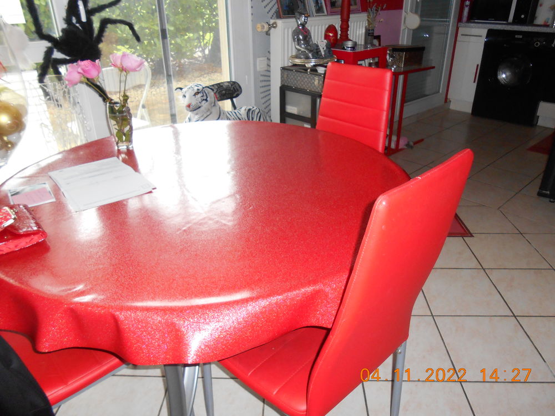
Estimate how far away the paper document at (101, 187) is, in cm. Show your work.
Edge pixels: (49, 173), (155, 188)
Actual size ~ 31.6 cm
Size in the image = sqrt((155 - 49)**2 + (188 - 173)**2) = 107 px
Focal length ~ 420 px
Depth = focal length * actual size / size in the image = 420 * 31.6 / 107 = 124.0 cm
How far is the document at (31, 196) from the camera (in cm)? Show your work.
Edge pixels: (9, 200), (52, 192)
Actual size ~ 11.4 cm
Size in the image = sqrt((52 - 9)**2 + (200 - 192)**2) = 44 px
Depth = focal length * actual size / size in the image = 420 * 11.4 / 44 = 108.8 cm
